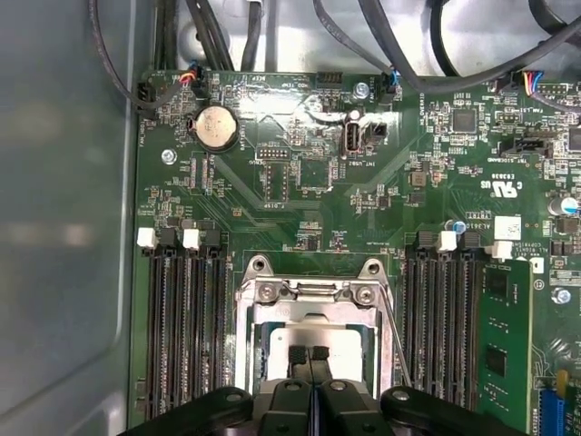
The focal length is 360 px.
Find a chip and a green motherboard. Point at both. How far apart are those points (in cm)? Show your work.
Chip: at (463, 117), depth ≈ 17.8 cm
Green motherboard: at (341, 170), depth ≈ 17.8 cm
Offset in the image plane ≈ 6.6 cm
Depth offset = 17.8 - 17.8 = 0.0 cm
Total distance = √(offset in the image plane² + depth offset²) = √(6.6² + 0.0²) = 6.6 cm
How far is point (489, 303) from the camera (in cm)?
16.2
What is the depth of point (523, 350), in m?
0.144
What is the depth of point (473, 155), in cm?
17.7
